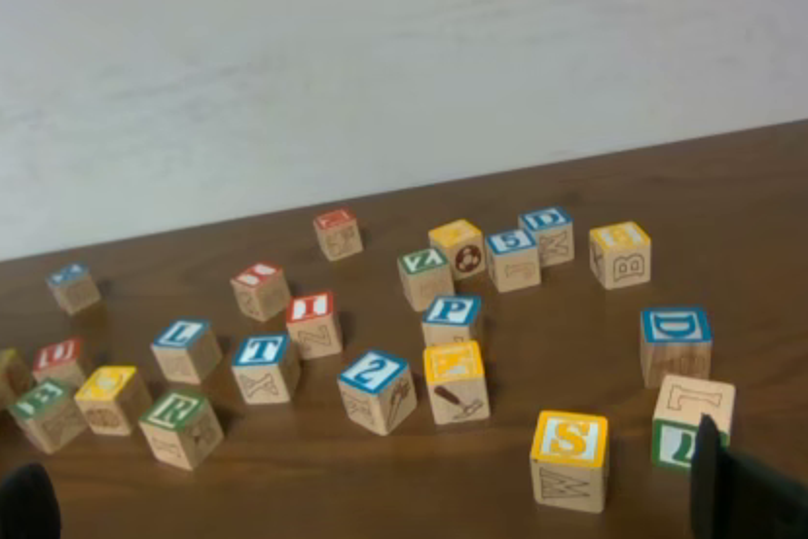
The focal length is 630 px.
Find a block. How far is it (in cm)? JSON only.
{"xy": [573, 434], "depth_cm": 27.8}
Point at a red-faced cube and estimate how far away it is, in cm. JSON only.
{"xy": [314, 325], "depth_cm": 40.3}
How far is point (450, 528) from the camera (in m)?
0.29
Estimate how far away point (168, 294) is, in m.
0.54
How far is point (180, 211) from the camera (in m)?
0.65
